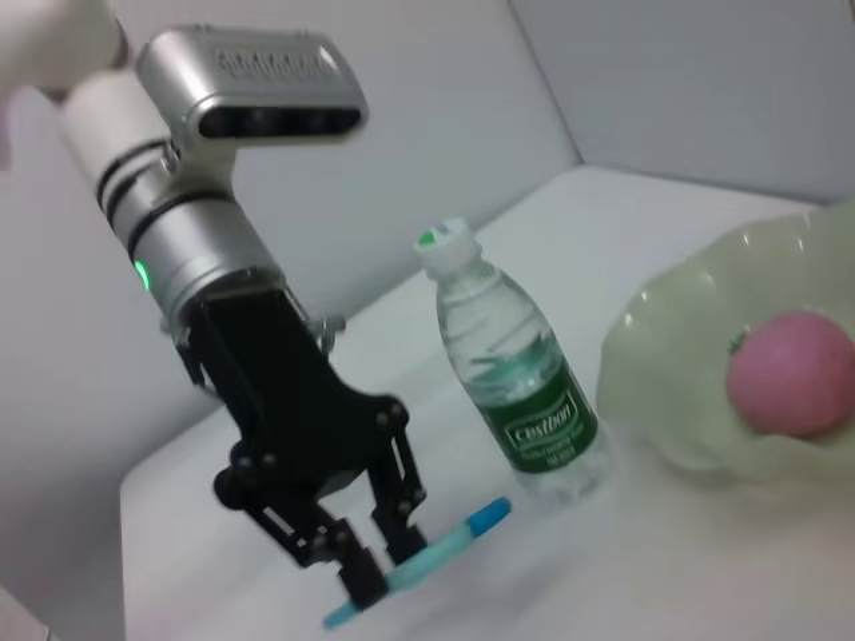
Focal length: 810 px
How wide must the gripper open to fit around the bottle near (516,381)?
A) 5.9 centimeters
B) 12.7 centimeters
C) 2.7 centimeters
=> A)
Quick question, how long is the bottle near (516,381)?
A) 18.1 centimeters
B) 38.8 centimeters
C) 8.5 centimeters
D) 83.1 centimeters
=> A)
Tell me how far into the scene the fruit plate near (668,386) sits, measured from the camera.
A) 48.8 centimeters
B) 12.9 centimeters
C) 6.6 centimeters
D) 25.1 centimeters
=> A)
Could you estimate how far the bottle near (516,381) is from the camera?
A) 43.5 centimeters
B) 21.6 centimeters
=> A)
